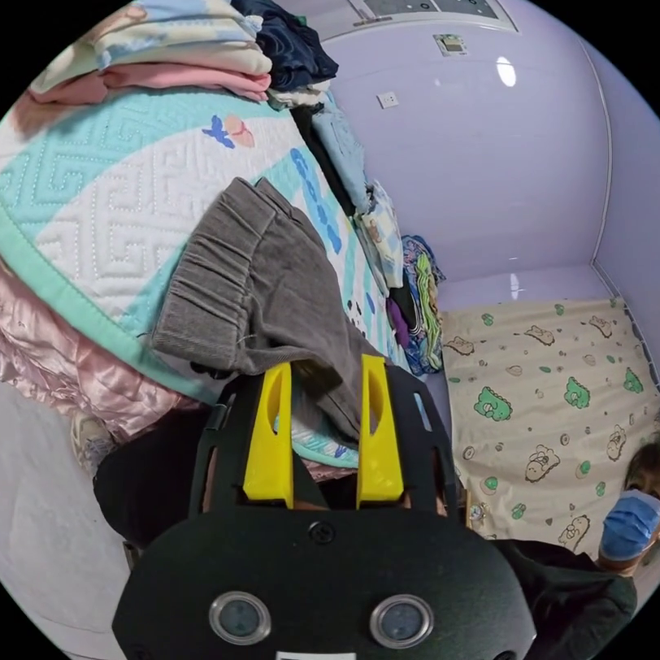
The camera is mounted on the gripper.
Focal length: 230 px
So which is further, the spot at pixel (437, 233) or the spot at pixel (167, 202)? Use a full sentence.
Answer:
Between the spot at pixel (167, 202) and the spot at pixel (437, 233), the one that lies farther from the camera is the spot at pixel (437, 233).
In this picture, how far from the camera is the spot at pixel (473, 214)? Answer in a sentence.
Answer:
The distance from the camera to the spot at pixel (473, 214) comes out to 1.90 m.
Is the spot at pixel (252, 183) in excess of 0.1 m from the lens? (Y/N)
Answer:
Y
